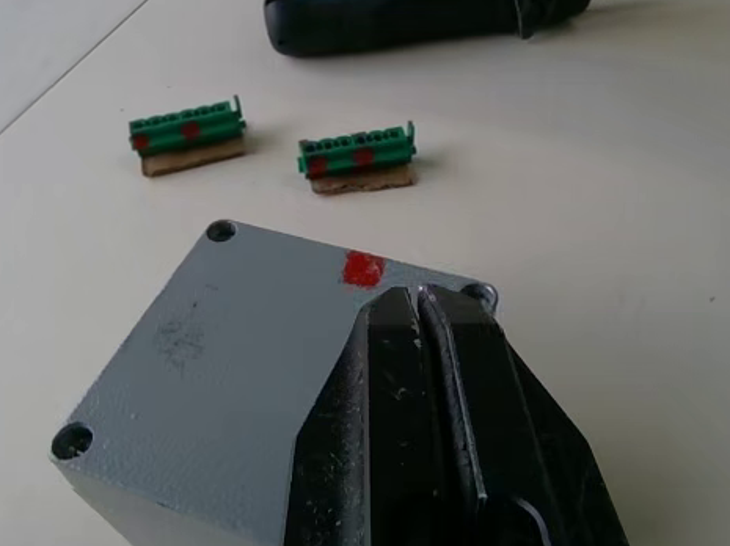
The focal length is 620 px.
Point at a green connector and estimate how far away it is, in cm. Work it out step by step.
Location: (208, 124)
Endpoints: (130, 142), (240, 116)
Apparent span = √((240 - 130)² + (142 - 116)²) = 113 px
Actual span ≈ 4.5 cm
Depth = focal length × actual span / apparent span = 620 × 4.5 / 113 = 24.7 cm
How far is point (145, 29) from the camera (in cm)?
33.3
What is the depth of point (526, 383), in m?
0.070
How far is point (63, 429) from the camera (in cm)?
12.4
